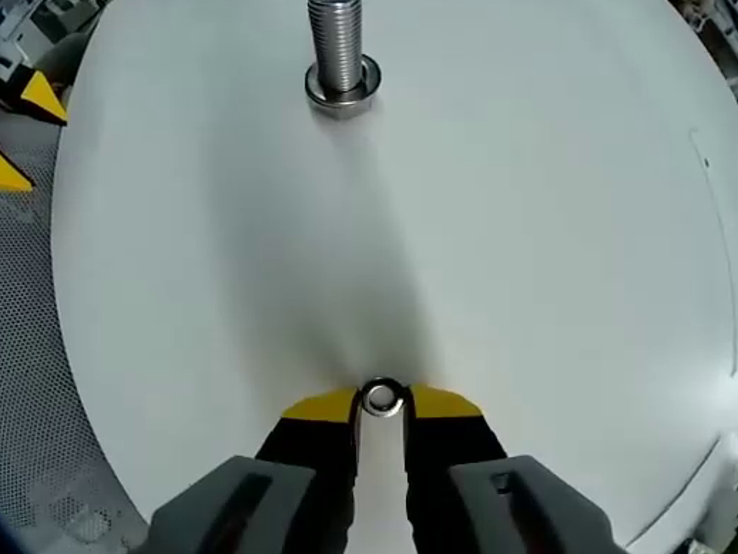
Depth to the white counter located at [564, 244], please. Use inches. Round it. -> 5 inches.
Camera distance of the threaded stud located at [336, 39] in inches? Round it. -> 3 inches.
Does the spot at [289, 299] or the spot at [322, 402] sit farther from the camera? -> The spot at [289, 299].
